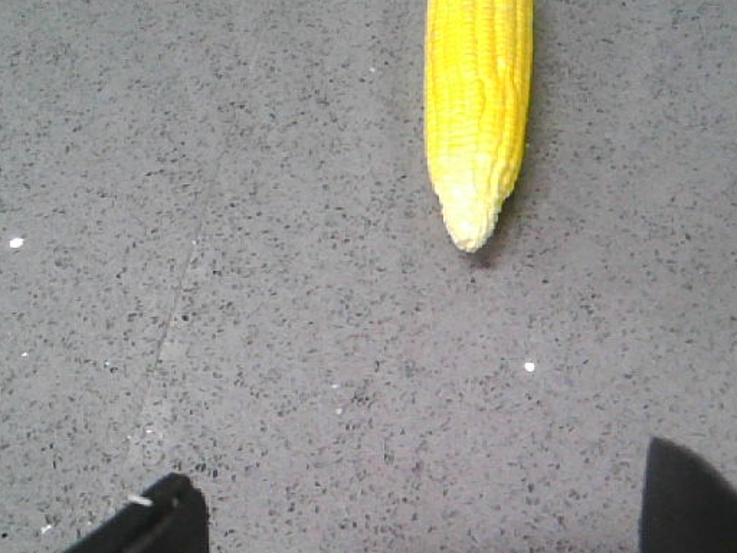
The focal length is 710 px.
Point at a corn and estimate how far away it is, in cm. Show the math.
Position in the image: (480, 36)
Edge pixels: (425, 124), (526, 124)
Span in the image = 526 - 425 = 101 px
Real span ~ 4.3 cm
Depth = focal length * real span / span in the image = 710 * 4.3 / 101 = 30.2 cm
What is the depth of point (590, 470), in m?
0.26
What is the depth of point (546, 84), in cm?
35.9
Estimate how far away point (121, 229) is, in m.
0.32
